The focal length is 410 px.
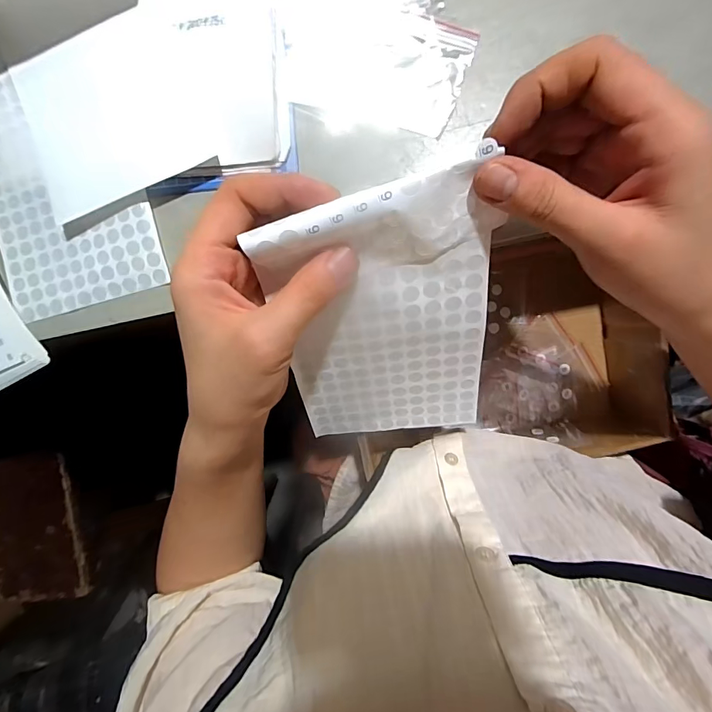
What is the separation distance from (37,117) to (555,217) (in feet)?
1.154

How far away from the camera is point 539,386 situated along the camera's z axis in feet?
1.292

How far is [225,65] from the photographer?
0.909 ft

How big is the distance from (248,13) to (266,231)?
0.642 ft

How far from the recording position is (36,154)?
29.2 cm

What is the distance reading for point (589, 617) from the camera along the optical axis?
0.689 ft

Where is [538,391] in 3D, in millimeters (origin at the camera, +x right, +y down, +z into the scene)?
(174, 34, 394)

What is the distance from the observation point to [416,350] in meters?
0.266

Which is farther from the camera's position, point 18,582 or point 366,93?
point 18,582

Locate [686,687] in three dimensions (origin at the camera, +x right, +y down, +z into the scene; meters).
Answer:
(0.134, 0.135, 0.169)

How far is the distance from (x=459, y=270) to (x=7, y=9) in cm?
36.9

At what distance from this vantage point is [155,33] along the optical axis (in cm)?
28.1

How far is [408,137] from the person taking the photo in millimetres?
268

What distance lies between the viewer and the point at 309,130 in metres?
0.276

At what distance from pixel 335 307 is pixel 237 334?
69 mm

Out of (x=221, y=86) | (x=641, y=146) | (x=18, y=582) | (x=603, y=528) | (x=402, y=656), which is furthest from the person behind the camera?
(x=18, y=582)

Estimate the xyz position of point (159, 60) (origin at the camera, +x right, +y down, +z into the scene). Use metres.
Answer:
(-0.136, -0.204, 0.281)

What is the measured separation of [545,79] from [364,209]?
0.286 feet

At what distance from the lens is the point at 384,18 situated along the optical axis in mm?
263

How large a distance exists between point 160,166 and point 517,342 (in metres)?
0.332

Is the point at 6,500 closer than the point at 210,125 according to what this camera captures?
No

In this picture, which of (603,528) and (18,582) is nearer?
(603,528)

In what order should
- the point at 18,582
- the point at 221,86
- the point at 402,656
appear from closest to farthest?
the point at 402,656 < the point at 221,86 < the point at 18,582
